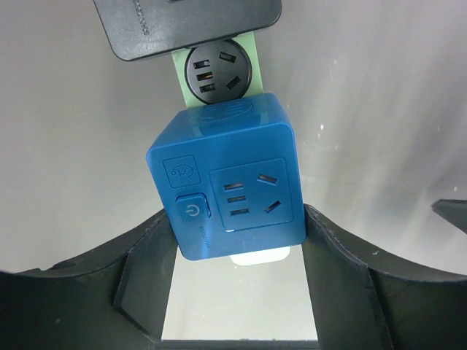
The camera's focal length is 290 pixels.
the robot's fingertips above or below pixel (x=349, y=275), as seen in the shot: Above.
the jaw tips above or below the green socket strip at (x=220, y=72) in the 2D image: Below.
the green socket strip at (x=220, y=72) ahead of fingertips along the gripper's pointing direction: 0.057 m.
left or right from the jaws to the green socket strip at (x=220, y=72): Left.
